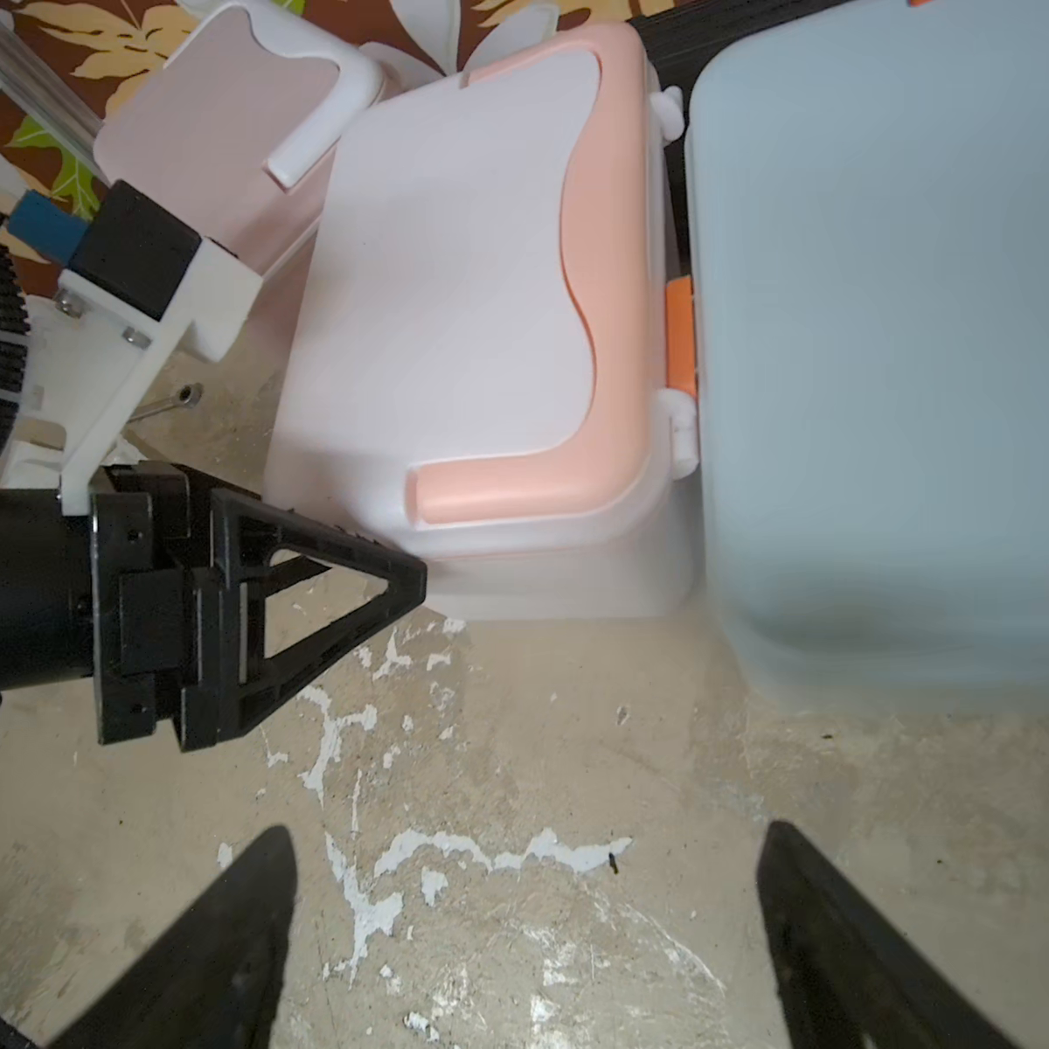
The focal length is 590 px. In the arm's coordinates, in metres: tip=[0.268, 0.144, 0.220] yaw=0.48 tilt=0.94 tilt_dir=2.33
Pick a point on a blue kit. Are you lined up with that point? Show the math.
Blue kit: at (961, 364)
Going straight down, the gripper lands at: (685, 830)
Error right in the picture ≈ 0.098 m
Error up in the picture ≈ 0.104 m
Picture right, in the arm's axes = (cos(yaw), sin(yaw)) = (cos(0.48), sin(0.48)) = (0.887, 0.462)
Picture up, in the arm's axes = (-sin(yaw), cos(yaw)) = (-0.462, 0.887)
Move = error right × picture right + error up × picture up = 0.098 × (0.887, 0.462) + 0.104 × (-0.462, 0.887) = (0.039, 0.138) m
Target = tip + move = (0.268, 0.144) + (0.039, 0.138) = (0.307, 0.282) m
Distance to move = √(0.039² + 0.138²) = 0.143 m
Lined up (within 0.02 m)? 0.143 ≥ 0.02, so no
